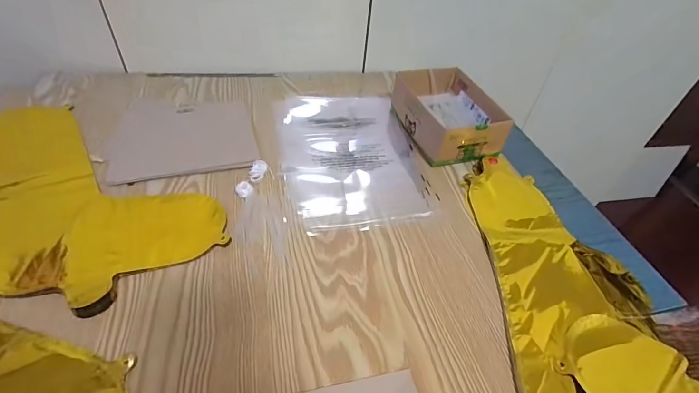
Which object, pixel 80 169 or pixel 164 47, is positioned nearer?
pixel 80 169

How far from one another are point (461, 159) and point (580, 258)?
0.21m

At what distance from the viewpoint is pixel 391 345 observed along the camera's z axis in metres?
0.36

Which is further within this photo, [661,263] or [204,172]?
[661,263]

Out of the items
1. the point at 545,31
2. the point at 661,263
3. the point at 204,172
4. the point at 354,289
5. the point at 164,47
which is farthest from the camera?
the point at 661,263

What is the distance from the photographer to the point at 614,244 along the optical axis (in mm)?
525

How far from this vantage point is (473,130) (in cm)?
53.2

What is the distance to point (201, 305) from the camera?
1.236 feet

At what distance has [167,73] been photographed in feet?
2.34

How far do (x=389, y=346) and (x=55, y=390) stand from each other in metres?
0.29

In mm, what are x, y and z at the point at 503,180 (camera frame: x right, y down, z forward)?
(235, -25, 551)

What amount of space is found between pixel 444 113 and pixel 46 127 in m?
0.64

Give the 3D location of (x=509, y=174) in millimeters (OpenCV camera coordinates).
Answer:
(248, -34, 560)

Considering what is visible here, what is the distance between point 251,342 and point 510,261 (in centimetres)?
30.8

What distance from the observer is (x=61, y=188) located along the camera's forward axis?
0.49 meters

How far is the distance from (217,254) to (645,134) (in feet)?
4.90

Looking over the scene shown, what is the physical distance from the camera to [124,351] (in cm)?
33.5

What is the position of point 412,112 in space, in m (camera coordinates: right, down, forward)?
(0.105, -0.140, 0.597)

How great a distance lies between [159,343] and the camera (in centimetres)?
34.5

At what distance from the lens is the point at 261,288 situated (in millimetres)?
394

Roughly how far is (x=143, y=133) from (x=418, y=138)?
1.434 ft

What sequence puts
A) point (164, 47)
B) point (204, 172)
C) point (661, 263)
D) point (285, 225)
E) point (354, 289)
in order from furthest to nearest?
1. point (661, 263)
2. point (164, 47)
3. point (204, 172)
4. point (285, 225)
5. point (354, 289)

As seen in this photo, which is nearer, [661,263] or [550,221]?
[550,221]
